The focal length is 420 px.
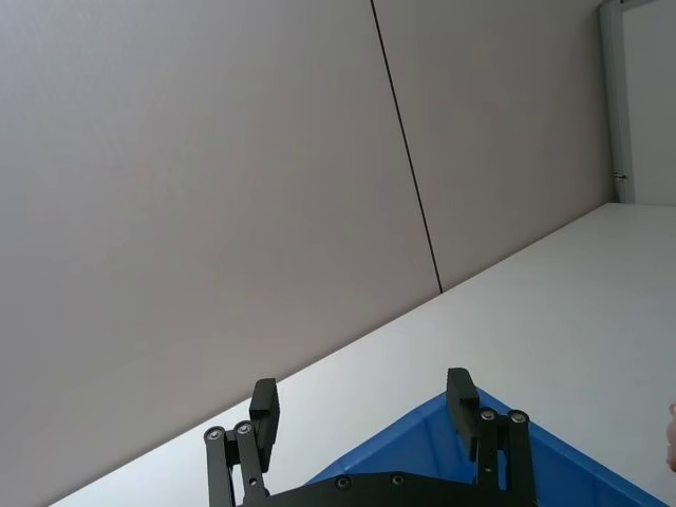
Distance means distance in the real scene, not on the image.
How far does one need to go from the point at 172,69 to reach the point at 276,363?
366mm

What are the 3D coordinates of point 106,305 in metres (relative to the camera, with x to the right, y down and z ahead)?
(-0.243, 0.061, 0.431)

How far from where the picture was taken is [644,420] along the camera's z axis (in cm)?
34.9

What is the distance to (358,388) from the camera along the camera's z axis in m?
0.49

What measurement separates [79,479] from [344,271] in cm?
37.8

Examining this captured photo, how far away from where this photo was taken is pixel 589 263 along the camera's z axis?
62.2cm

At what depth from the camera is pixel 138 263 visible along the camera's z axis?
17.37 inches

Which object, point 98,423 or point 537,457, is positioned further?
point 98,423

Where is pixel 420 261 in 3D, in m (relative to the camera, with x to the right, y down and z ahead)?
(0.121, 0.021, 0.622)

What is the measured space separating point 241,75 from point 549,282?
1.641ft

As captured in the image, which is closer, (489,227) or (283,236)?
(283,236)

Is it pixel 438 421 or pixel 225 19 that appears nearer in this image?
pixel 438 421

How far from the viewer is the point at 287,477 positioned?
15.40 inches

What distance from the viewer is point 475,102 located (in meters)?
0.62

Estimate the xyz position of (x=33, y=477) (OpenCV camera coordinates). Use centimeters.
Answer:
(-31.2, 23.5, 42.0)

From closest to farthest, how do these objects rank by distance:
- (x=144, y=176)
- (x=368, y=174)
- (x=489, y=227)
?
(x=144, y=176), (x=368, y=174), (x=489, y=227)

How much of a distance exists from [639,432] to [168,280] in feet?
1.53

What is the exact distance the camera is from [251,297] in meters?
0.51

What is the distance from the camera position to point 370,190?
0.56 metres

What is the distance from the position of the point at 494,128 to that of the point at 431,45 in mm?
164

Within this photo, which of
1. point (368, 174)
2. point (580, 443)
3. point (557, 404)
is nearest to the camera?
point (580, 443)

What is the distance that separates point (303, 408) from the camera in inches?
18.98

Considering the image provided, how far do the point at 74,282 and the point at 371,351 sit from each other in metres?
0.36
